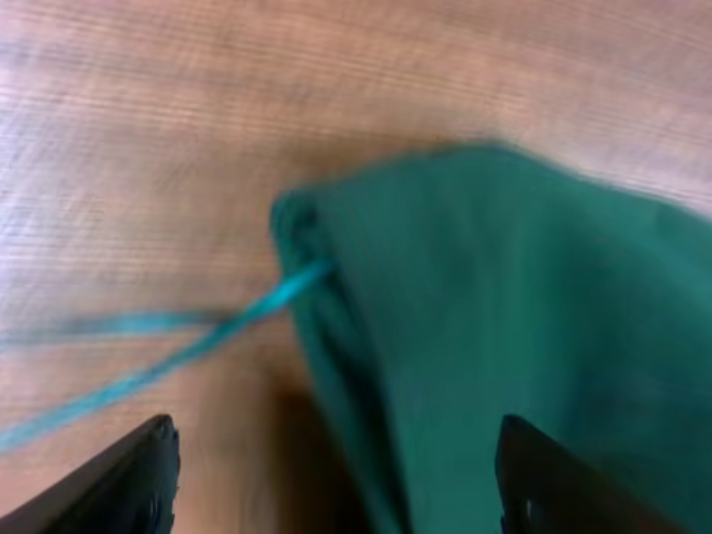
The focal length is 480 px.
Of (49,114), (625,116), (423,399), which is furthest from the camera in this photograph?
(625,116)

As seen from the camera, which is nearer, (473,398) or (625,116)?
(473,398)

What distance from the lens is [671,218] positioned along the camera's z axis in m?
0.193

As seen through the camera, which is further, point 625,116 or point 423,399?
point 625,116

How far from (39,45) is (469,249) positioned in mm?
134

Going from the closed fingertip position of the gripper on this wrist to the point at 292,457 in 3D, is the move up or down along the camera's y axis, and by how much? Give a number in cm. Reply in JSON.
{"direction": "down", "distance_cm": 2.8}

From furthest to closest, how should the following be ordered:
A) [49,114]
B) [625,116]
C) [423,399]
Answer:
[625,116] > [423,399] > [49,114]

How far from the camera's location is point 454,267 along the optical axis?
155 mm

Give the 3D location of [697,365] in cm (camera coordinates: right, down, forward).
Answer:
(12.1, 3.5, 17.2)

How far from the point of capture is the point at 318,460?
15.9 centimetres

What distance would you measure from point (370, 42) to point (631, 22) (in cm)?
10.6

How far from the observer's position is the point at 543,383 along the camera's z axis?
17.3cm

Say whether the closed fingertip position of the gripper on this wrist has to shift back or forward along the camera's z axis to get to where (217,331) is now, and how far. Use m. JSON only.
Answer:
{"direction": "forward", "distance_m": 0.049}

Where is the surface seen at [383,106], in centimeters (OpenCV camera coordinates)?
(0.9, -5.1, 15.4)

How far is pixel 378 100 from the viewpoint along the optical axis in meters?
0.153

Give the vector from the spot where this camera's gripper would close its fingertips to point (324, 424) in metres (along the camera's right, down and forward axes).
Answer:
(-0.007, 0.018, 0.063)

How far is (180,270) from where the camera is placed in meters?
0.138

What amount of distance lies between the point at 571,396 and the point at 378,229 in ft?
0.319

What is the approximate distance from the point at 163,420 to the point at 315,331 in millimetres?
67

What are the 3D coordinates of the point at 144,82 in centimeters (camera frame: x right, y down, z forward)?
(-5.8, -5.1, 13.0)

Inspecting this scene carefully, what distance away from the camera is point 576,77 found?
6.96 inches

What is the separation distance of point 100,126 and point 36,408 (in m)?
0.080

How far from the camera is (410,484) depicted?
147mm

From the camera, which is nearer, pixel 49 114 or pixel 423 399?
pixel 49 114

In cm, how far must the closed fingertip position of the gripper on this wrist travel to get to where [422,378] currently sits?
6.0

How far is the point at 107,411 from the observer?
0.136 metres

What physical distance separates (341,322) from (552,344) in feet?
0.259
